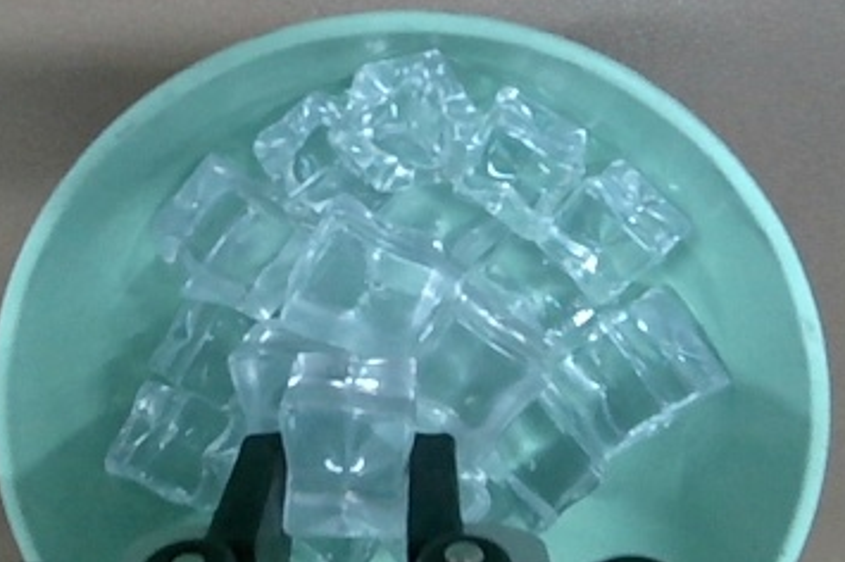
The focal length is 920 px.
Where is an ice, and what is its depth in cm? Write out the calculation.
Position in the image: (617, 229)
Opposite edges: (569, 275), (656, 188)
Span in pixels = √((656 - 569)² + (275 - 188)²) = 123 px
True span ≈ 2.3 cm
Depth = focal length · true span / span in pixels = 920 · 2.3 / 123 = 17.2 cm
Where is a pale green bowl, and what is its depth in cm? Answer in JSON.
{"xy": [717, 498], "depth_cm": 16.1}
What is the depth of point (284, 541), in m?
0.152
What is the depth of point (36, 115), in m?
0.195
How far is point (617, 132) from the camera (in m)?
0.154
